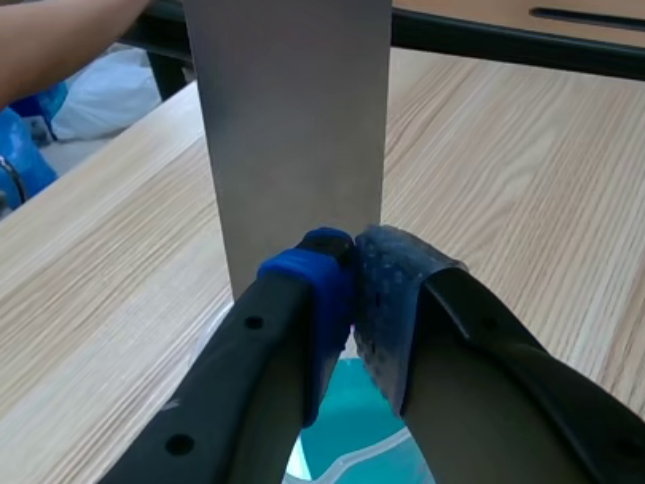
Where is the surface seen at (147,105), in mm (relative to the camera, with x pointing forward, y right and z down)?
(1843, -522, -406)

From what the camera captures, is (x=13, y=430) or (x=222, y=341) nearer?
(x=222, y=341)

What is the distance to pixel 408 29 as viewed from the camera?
61.7 centimetres

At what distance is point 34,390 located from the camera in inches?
12.84

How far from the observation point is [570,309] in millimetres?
319

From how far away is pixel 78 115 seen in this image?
1.86 metres

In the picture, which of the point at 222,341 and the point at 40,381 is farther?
the point at 40,381

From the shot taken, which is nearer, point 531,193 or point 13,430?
point 13,430

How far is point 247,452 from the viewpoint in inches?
2.90

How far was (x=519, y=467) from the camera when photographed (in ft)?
0.26

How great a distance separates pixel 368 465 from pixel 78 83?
1966 millimetres

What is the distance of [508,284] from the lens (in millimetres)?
338

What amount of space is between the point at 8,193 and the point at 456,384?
0.91 metres

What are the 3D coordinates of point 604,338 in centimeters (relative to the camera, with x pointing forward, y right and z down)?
(30.4, 13.5, 4.6)

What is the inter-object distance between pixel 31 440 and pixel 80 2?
0.47 meters

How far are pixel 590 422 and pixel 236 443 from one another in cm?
3.9

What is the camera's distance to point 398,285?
10.7 cm
